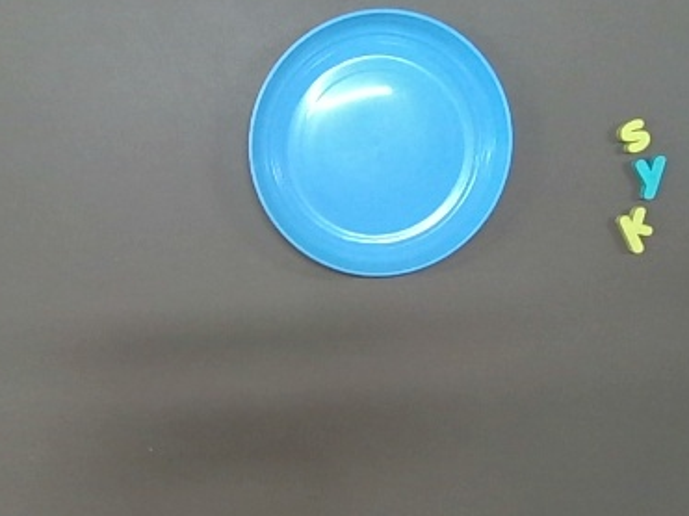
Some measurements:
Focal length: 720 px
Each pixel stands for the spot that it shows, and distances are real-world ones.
The distance from the point at (465, 385) to the point at (58, 141) is 38.3 cm.
The picture puts the blue plate at (383, 141) at a depth of 56.9 cm.
The point at (58, 141) has a depth from the camera of 54.6 cm.
The point at (543, 136) lies at roughly 58.8 cm from the camera.
The distance from the camera to the point at (465, 385) is 60.7 cm.
